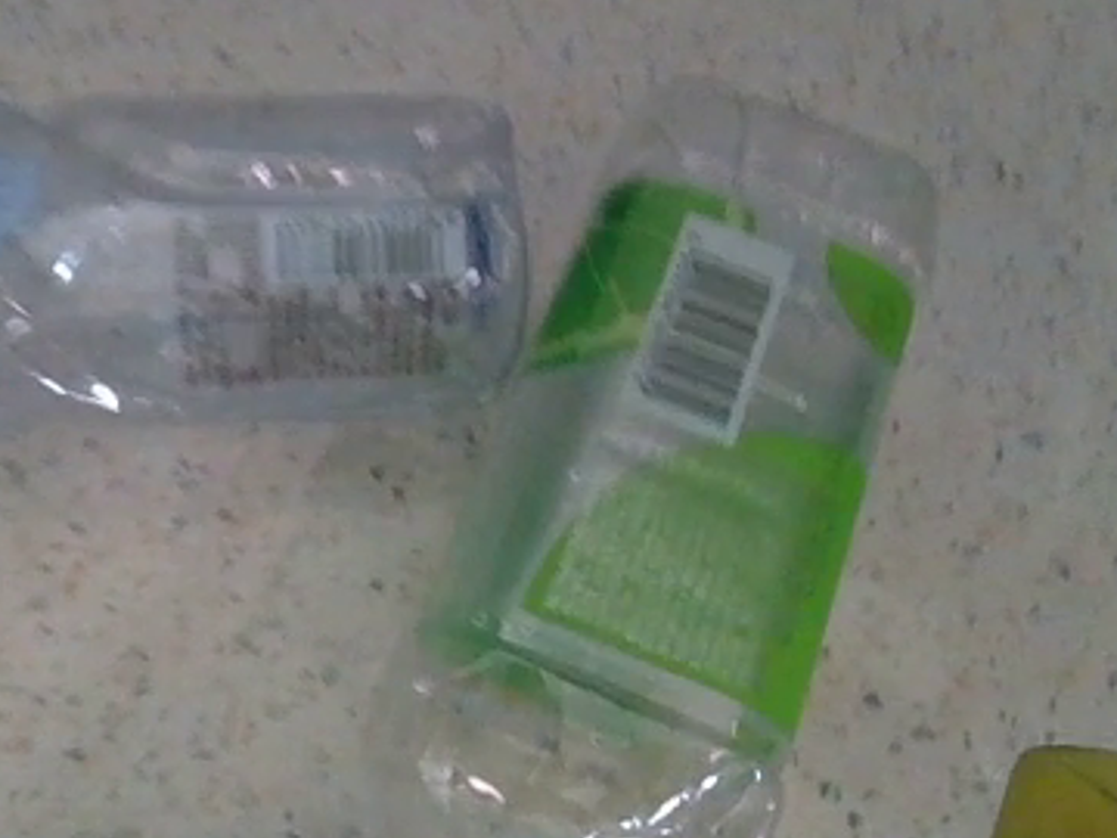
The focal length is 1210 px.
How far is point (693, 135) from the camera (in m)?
0.189
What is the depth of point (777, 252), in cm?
17.9
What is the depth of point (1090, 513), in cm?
22.8
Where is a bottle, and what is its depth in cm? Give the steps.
Location: (600, 687)
Opposite edges: (443, 572), (808, 675)
Span in the image = √((808 - 443)² + (675 - 572)²) = 379 px
Real span ≈ 5.1 cm
Distance = focal length · real span / span in the image = 1210 · 5.1 / 379 = 16.3 cm
